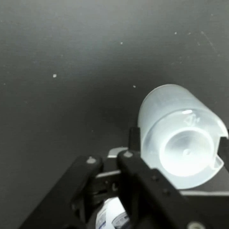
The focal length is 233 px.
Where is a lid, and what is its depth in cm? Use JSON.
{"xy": [179, 137], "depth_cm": 14.9}
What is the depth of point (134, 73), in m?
0.179
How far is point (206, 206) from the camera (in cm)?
8.9
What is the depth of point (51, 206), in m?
0.085
